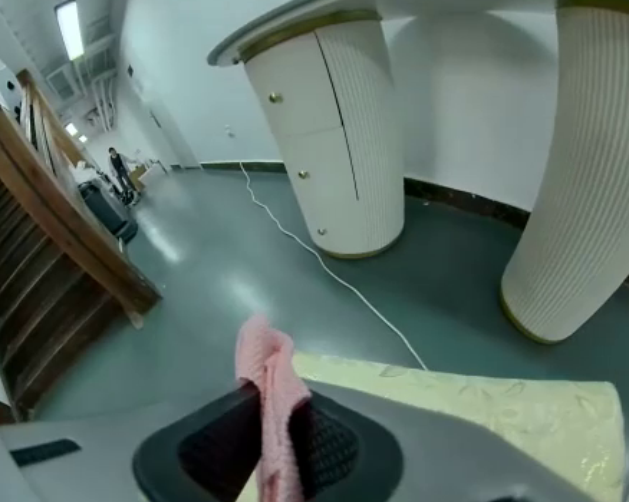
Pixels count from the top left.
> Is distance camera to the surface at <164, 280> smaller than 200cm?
yes
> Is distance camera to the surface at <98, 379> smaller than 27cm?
no
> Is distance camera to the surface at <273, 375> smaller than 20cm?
yes
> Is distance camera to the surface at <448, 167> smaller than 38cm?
no
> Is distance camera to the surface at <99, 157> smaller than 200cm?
no
